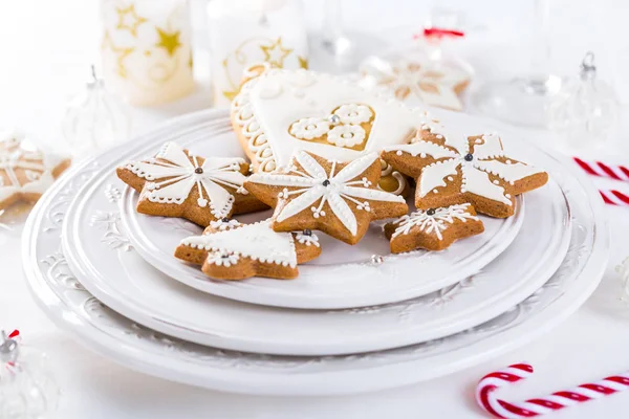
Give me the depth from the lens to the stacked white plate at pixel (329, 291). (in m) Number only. 0.604
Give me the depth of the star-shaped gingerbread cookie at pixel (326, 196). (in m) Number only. 0.652
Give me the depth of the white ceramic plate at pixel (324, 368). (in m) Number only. 0.579
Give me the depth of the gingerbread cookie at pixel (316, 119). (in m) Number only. 0.735
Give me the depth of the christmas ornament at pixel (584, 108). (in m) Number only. 0.822
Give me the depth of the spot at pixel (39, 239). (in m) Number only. 0.675
